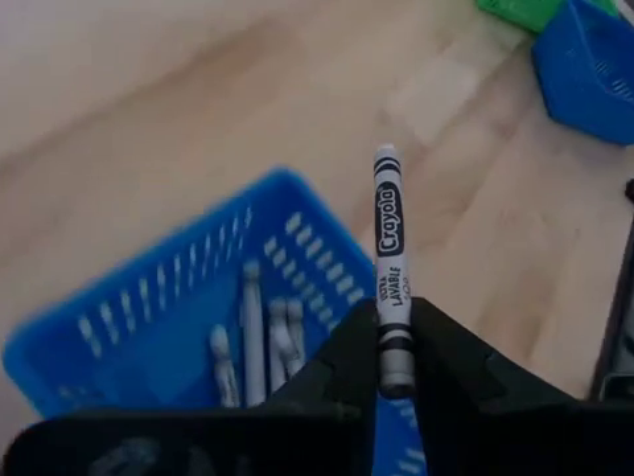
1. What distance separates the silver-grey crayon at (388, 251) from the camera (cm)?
10.4 cm.
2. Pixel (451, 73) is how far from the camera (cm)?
Roughly 35.4 cm from the viewpoint.
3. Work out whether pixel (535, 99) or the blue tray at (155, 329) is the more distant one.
Pixel (535, 99) is deeper.
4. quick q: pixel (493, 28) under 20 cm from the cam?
no
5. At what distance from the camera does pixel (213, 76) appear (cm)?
25.2 cm, roughly.
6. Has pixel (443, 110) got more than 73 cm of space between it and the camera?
no
